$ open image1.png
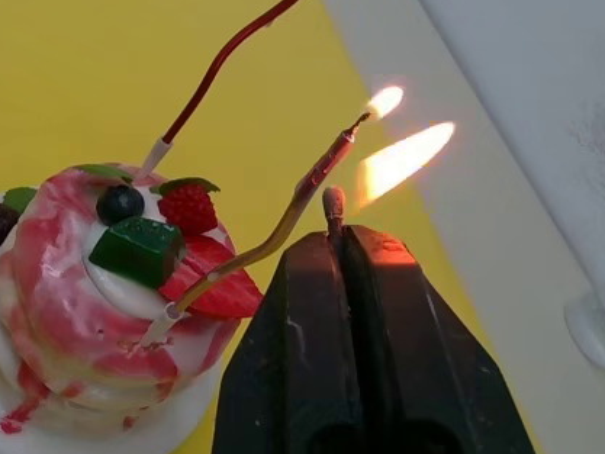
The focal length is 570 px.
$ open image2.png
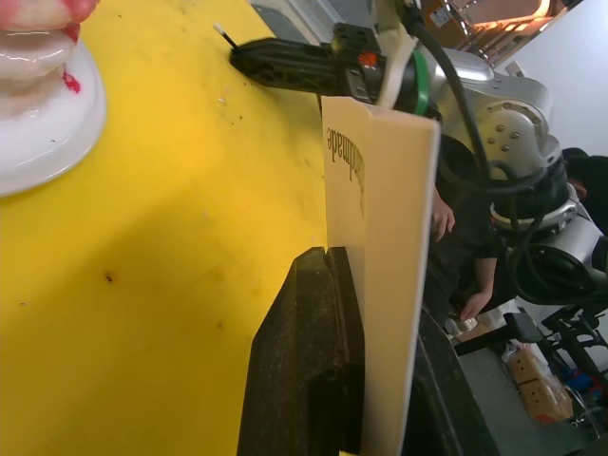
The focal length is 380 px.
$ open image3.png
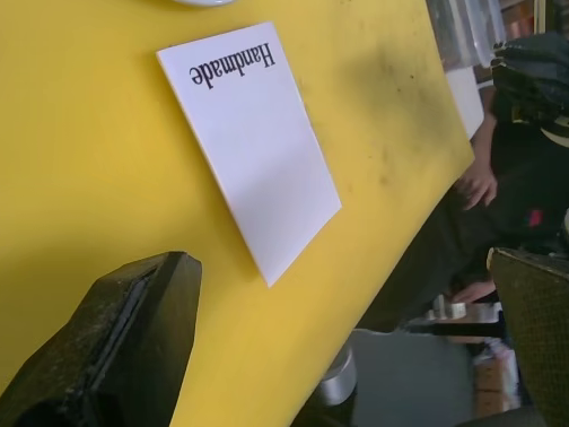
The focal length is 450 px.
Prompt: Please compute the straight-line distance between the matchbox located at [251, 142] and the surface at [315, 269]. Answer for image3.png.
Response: Somewhere around 6.8 cm.

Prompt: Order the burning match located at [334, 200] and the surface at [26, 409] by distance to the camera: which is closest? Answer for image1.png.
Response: the burning match located at [334, 200]

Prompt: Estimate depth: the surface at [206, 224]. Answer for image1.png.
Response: The depth is 19.0 cm.

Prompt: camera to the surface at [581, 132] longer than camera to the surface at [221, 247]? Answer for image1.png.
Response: Yes

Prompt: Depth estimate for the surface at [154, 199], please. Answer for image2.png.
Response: About 14.7 cm from the camera.

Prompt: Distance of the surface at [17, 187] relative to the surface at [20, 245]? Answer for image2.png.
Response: Around 1.6 cm, point to point.

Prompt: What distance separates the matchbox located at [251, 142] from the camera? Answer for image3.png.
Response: That's 16.6 cm.

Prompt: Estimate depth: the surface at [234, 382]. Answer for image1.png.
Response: That's 6.8 cm.

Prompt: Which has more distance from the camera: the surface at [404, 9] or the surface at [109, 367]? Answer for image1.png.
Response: Probably the surface at [404, 9].

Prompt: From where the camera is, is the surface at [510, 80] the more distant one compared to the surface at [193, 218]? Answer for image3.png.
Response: Yes

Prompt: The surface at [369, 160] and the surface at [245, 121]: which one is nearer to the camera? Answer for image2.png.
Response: Pretty sure it's the surface at [369, 160].

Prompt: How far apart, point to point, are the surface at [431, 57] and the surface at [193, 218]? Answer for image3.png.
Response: It comes to 30.7 cm.

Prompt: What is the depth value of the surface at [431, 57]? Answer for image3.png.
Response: It's about 37.4 cm away.

